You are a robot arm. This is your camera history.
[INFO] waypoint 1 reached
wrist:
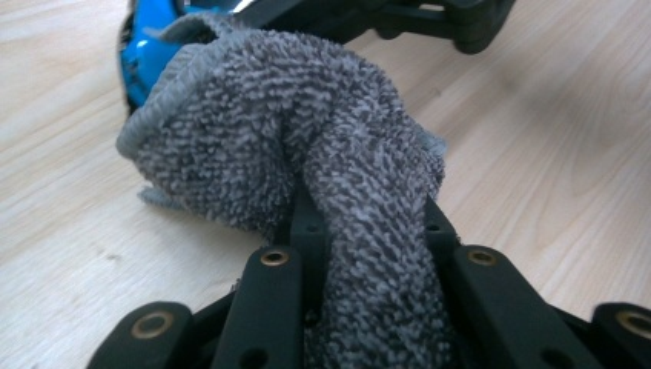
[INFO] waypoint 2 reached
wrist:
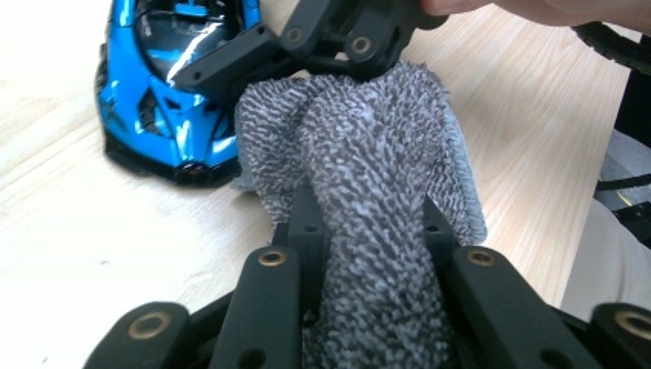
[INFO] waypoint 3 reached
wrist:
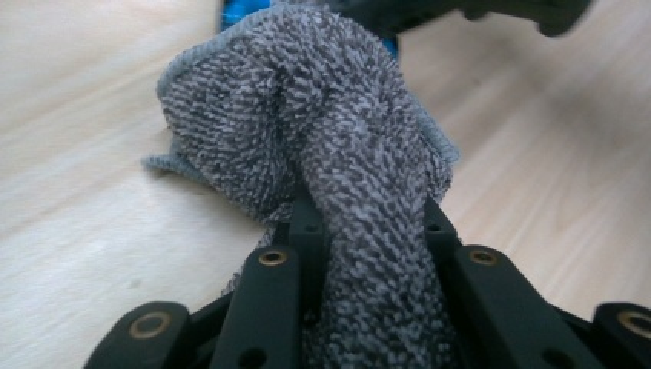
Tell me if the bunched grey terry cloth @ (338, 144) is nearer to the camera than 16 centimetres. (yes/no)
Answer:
yes
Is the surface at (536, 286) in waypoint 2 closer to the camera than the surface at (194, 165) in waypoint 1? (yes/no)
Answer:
no
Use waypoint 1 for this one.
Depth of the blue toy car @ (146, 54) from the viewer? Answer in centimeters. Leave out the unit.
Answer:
10.1
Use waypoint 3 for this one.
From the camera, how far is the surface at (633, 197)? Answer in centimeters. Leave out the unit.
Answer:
18.9
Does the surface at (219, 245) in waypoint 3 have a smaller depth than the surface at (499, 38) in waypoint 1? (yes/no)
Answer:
yes
